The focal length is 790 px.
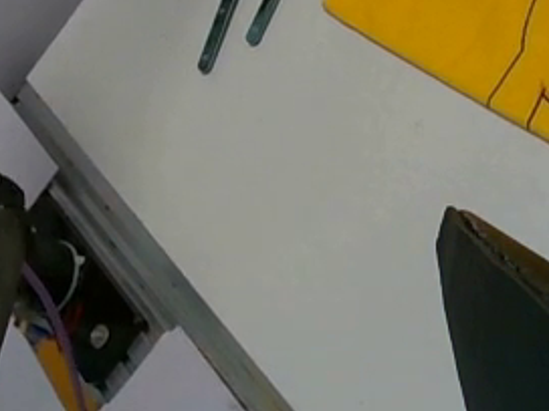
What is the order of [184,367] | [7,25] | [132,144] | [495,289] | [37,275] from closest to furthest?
[495,289]
[184,367]
[37,275]
[132,144]
[7,25]

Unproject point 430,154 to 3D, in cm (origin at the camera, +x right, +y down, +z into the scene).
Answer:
(10.6, -3.6, 53.7)

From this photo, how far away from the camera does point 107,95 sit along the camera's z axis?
2.524 feet

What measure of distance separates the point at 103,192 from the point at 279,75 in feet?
0.670

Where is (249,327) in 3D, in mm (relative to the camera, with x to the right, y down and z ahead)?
(-18, 87, 581)

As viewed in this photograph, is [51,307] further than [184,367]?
Yes

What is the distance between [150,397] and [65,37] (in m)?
0.427

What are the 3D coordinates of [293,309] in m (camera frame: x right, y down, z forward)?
(0.013, 0.072, 0.563)

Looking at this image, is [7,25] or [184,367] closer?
[184,367]

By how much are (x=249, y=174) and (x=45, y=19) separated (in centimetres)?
40.1

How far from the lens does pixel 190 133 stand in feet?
2.236

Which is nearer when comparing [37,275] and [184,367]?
[184,367]

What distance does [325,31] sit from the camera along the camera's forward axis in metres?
0.628

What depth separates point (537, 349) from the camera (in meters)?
0.101

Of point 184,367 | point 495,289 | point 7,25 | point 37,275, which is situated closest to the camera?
point 495,289

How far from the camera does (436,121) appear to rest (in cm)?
54.2

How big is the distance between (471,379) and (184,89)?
1.966 feet

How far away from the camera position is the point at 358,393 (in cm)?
51.5

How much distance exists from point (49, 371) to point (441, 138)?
1.273 feet

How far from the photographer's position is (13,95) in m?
0.897

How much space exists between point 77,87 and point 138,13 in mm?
100

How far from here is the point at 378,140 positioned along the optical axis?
565 mm

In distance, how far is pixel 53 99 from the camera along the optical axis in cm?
82.1
